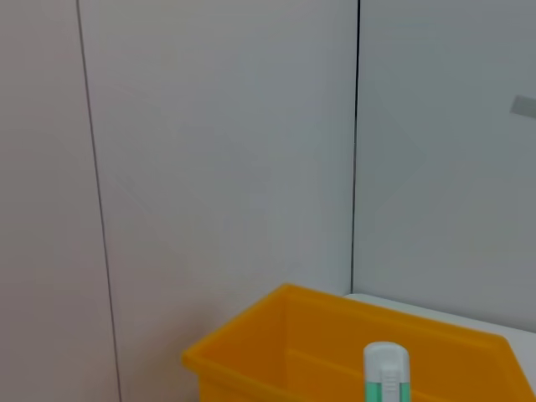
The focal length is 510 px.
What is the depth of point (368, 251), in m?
0.696
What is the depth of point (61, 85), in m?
0.330
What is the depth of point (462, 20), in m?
0.576
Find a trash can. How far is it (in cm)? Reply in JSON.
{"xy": [335, 353], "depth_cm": 43.0}
